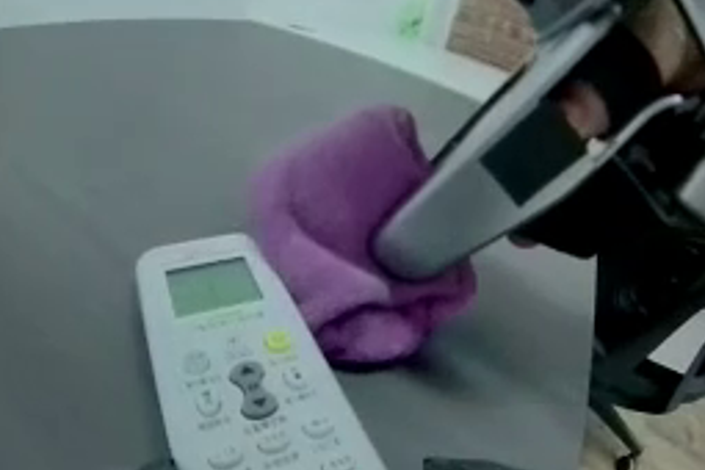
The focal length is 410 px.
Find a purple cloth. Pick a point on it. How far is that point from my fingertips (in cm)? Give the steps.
Where the fingertips would meet: pixel (325, 456), depth ≈ 11.0 cm
Purple cloth: pixel (335, 183), depth ≈ 14.3 cm
Forward = object depth − fingertip depth = 14.3 − 11.0 = 3.3 cm
Right of the fingertips ≈ 0.6 cm
Down from the fingertips ≈ -8.2 cm
Straight-line distance = √(forward² + right² + down²) = √(3.3² + 0.6² + (-8.2)²) = 8.9 cm
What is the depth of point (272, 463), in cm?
9.0
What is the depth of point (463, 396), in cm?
14.9
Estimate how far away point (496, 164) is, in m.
0.110
